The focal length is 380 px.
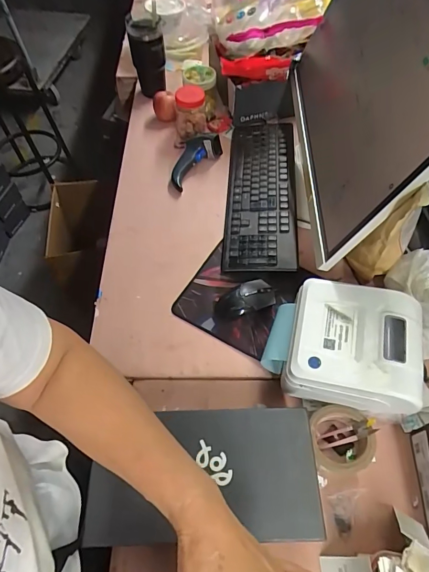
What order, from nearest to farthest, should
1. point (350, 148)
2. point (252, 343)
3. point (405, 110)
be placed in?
point (252, 343) → point (405, 110) → point (350, 148)

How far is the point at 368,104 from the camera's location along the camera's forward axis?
3.271ft

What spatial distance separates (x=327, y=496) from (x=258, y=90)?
0.854 m

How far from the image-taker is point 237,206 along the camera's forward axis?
0.814 metres

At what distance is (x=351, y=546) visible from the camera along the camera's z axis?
526mm

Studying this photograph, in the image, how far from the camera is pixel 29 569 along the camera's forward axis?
0.300m

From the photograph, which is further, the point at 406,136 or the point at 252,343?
the point at 406,136

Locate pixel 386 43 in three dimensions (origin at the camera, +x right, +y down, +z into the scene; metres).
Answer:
(0.366, -0.517, 0.812)

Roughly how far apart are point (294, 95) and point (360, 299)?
1.958 ft

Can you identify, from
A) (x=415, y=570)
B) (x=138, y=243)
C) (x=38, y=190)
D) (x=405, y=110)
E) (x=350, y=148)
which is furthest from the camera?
(x=38, y=190)

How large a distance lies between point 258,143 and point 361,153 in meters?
0.437

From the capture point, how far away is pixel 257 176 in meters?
0.861

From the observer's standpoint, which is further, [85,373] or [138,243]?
[138,243]

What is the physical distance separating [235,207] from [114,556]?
0.639 meters

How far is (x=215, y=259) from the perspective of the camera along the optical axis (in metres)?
0.774

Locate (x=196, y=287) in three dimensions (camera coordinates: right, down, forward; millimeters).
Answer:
(-35, 3, 745)

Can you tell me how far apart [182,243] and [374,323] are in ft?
1.369

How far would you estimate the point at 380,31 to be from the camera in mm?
814

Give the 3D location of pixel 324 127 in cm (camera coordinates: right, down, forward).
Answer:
(31.3, -45.2, 108.6)

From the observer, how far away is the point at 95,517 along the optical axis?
0.465 meters

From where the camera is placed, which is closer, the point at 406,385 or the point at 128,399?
the point at 128,399

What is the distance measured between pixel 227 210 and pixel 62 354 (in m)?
0.556

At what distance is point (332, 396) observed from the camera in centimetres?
56.1
